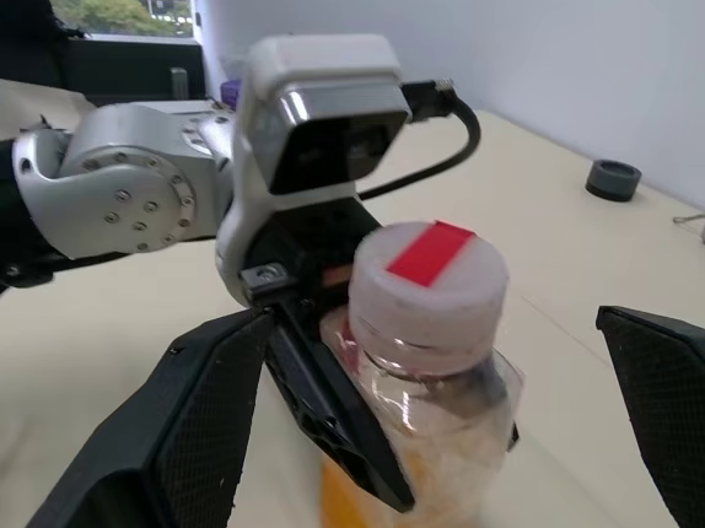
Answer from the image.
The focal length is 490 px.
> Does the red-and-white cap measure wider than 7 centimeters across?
Nope.
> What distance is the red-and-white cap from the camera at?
About 11.6 centimeters.
